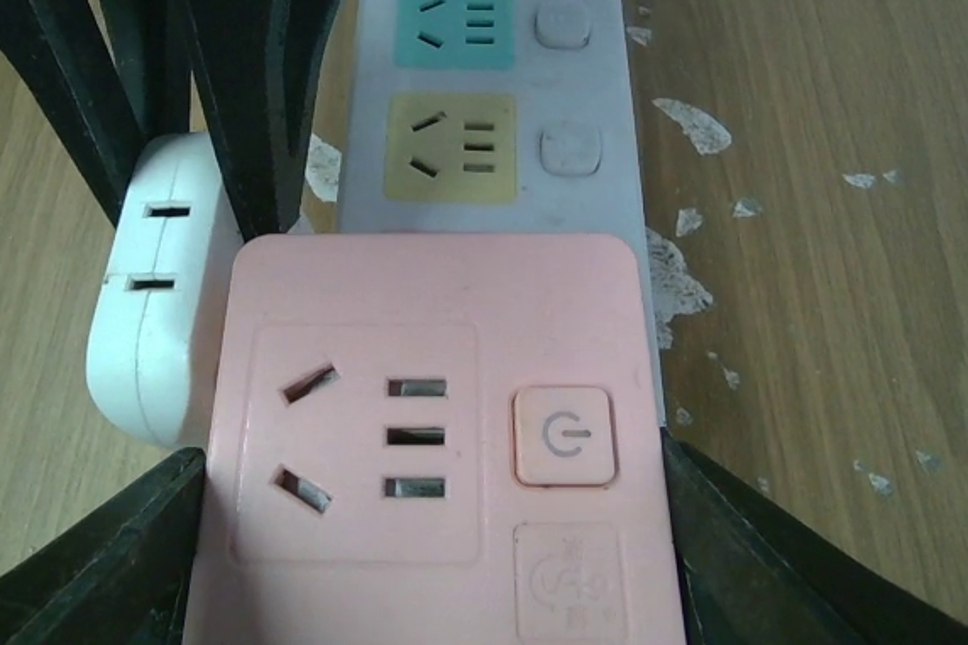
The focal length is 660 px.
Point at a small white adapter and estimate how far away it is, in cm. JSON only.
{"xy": [158, 325], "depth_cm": 9.5}
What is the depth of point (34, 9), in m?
0.09
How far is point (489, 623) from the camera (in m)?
0.08
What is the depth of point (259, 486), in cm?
8.4
